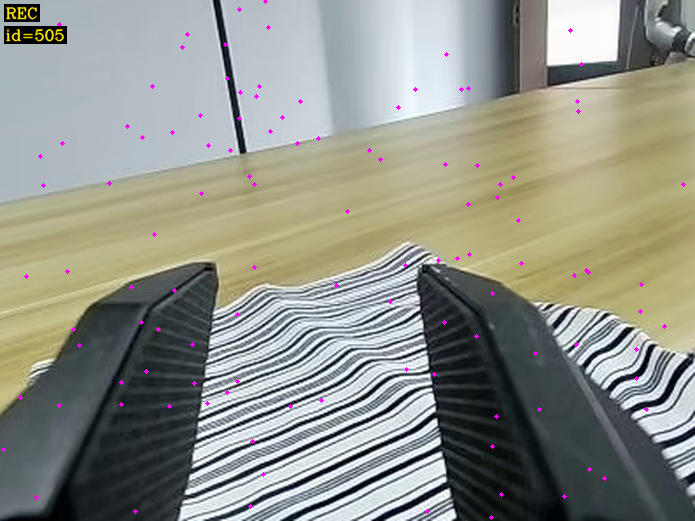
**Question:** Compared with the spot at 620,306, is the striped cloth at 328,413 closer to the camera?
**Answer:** yep

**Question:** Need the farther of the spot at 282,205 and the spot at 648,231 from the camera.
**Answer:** the spot at 282,205

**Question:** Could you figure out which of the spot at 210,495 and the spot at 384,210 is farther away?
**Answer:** the spot at 384,210

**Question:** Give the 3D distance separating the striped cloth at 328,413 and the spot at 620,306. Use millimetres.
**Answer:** 192 millimetres

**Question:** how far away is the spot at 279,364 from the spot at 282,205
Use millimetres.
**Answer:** 337 millimetres

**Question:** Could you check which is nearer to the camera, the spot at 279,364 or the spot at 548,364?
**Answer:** the spot at 548,364

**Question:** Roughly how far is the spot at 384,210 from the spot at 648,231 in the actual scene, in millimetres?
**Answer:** 235 millimetres

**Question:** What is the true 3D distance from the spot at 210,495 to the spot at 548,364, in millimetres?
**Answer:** 192 millimetres

